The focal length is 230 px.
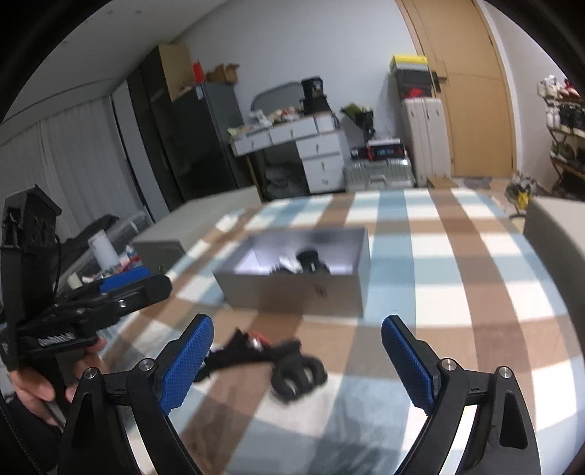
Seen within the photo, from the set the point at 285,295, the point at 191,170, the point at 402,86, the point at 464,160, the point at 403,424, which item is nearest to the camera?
the point at 403,424

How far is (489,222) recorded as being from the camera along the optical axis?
301mm

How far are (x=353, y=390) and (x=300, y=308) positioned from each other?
4.45 inches

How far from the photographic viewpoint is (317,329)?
0.237 meters

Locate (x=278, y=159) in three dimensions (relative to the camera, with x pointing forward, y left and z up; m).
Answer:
(2.185, 0.215, 0.981)

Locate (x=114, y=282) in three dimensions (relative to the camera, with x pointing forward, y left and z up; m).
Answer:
(0.165, 0.181, -0.028)

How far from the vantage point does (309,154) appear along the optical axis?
1659 millimetres

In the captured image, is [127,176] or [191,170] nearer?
[191,170]

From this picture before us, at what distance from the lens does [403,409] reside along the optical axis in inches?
5.27

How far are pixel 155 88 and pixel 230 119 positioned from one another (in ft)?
3.764

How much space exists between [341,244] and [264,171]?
208.3 centimetres

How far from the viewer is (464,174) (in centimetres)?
163.5

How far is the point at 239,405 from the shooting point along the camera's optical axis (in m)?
0.173

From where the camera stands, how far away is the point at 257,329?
257mm

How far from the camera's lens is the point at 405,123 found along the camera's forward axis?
4.471 ft

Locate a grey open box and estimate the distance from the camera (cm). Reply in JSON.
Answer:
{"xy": [303, 288], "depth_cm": 23.2}

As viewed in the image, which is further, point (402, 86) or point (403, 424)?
point (402, 86)

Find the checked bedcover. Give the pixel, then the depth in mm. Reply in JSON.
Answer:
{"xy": [456, 274], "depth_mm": 237}

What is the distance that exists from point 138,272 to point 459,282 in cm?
36.4
